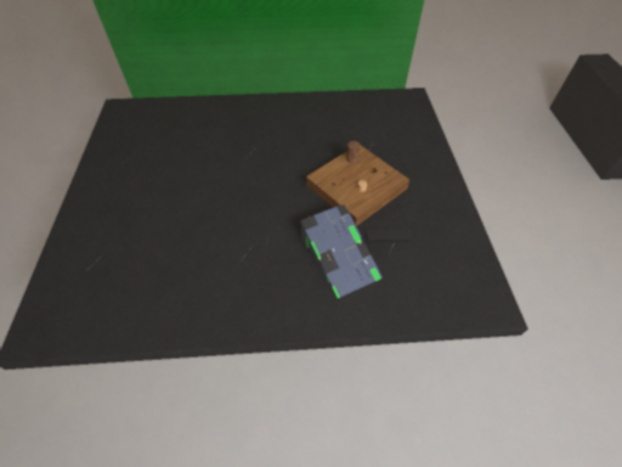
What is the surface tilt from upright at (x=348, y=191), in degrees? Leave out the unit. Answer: 90
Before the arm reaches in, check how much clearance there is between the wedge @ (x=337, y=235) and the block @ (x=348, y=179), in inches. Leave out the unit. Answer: 0.3
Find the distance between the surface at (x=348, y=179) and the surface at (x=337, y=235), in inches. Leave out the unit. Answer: 5.6
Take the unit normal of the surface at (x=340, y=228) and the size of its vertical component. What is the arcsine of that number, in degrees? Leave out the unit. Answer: 71
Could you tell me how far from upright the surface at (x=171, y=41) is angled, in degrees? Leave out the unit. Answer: 0
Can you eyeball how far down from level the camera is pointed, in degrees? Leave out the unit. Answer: 53
